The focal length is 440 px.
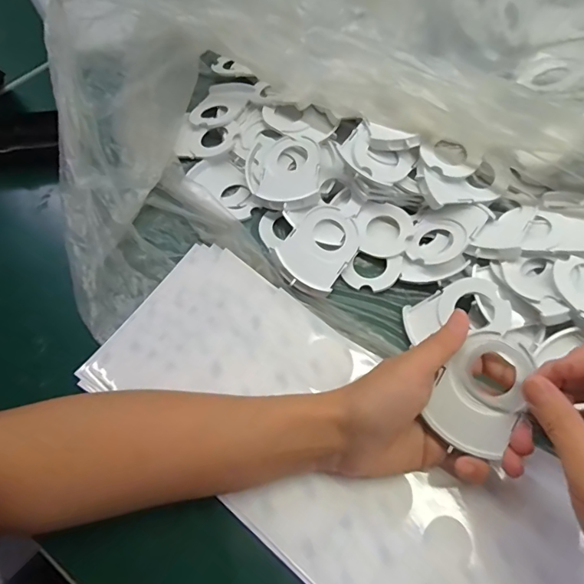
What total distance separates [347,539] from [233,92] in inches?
16.55

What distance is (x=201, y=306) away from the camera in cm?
36.8

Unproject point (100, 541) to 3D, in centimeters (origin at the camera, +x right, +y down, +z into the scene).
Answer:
(-11.7, 15.2, 29.4)

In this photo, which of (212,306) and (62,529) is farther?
(212,306)

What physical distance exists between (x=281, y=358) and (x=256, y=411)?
0.07 m

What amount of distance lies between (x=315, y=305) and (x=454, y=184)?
0.527ft

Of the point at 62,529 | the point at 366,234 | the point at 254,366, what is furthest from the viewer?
the point at 366,234

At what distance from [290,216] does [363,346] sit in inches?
5.21

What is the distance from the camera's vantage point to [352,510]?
30.3 cm

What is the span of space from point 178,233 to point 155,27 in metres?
0.20

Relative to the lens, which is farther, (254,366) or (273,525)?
(254,366)

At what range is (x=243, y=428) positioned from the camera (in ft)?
0.93

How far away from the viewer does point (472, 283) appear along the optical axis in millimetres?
346

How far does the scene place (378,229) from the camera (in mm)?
392

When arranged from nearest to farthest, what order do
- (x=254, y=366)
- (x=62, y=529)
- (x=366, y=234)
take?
1. (x=62, y=529)
2. (x=254, y=366)
3. (x=366, y=234)

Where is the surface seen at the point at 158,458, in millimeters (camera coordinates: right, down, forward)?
(-76, 95, 269)

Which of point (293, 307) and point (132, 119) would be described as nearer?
point (293, 307)

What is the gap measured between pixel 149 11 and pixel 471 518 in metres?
0.49

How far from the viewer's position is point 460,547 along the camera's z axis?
290 mm

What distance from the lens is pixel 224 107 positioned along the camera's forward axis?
0.46 meters

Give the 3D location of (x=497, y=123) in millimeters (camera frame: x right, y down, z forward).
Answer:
(162, -133, 327)

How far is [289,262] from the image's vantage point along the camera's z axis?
1.201ft

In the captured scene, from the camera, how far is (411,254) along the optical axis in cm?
37.5
